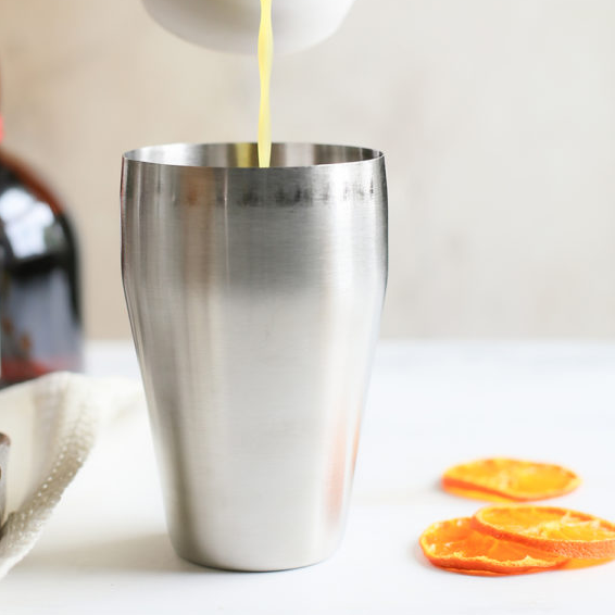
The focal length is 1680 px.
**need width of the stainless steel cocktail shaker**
Approx. 76 mm

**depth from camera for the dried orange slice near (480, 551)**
Approx. 554 mm

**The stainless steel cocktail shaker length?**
Approx. 135 mm

